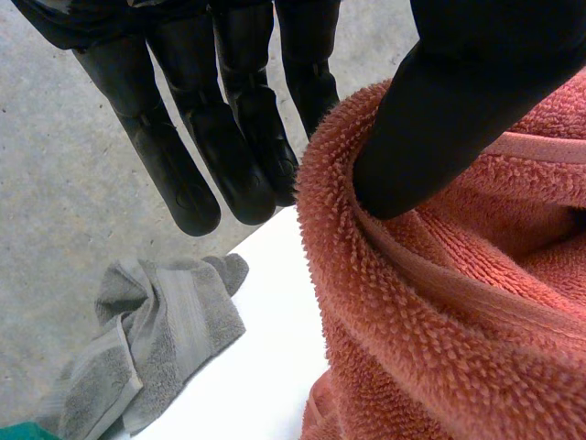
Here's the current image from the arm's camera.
Between point (102, 425) and point (40, 38), which is further from where the shot was taken?

point (40, 38)

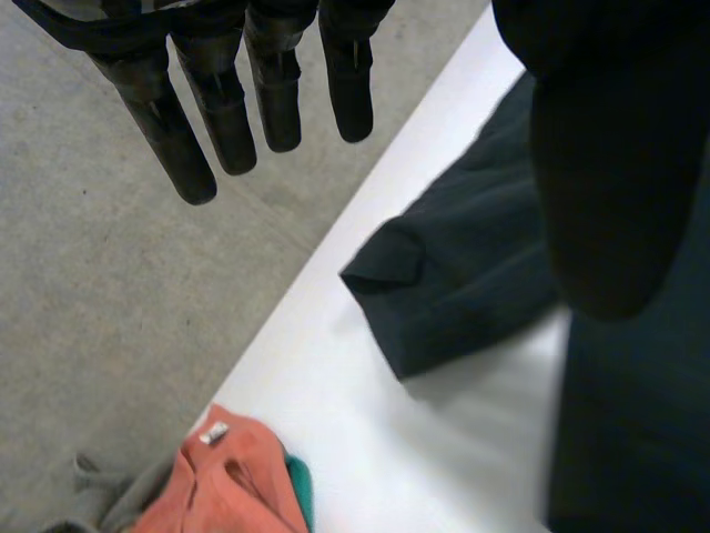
Between point (158, 234) and point (192, 481), which is further from where the shot was taken?

point (158, 234)

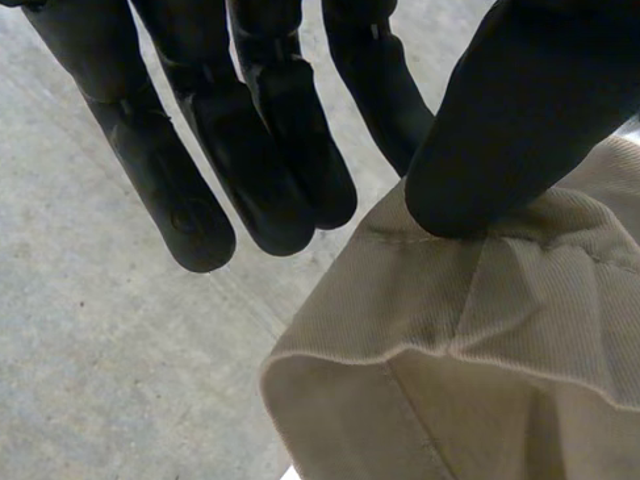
Between point (88, 228) and point (347, 126), which is further from where the shot was taken?

point (347, 126)

